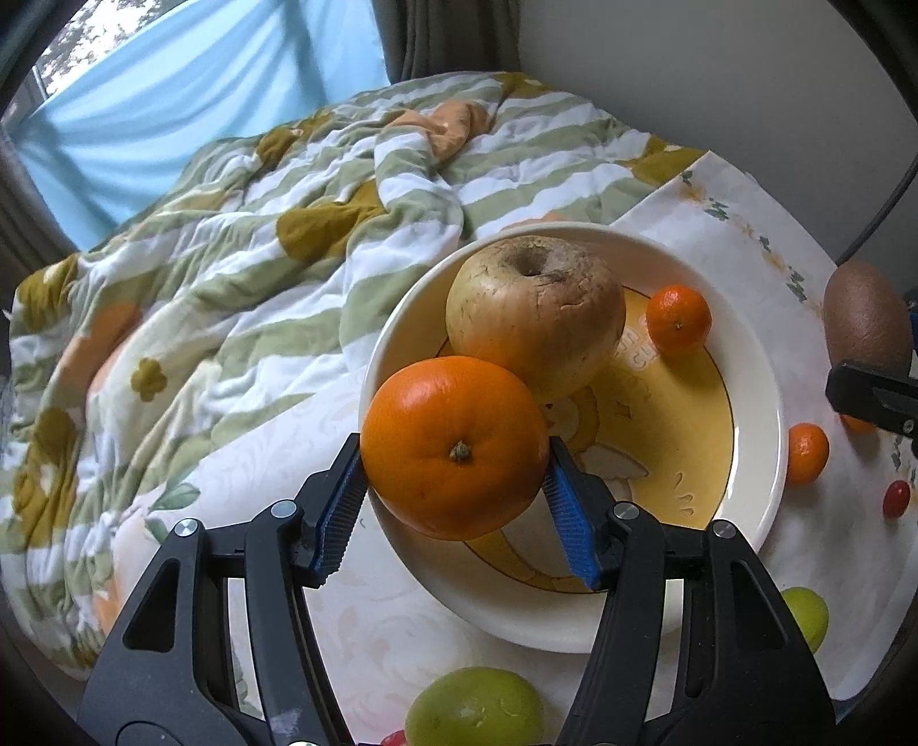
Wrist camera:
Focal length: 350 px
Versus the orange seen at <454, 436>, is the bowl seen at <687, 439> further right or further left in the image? right
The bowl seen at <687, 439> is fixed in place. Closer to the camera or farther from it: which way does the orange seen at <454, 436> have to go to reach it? farther
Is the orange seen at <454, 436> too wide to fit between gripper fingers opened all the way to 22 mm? yes
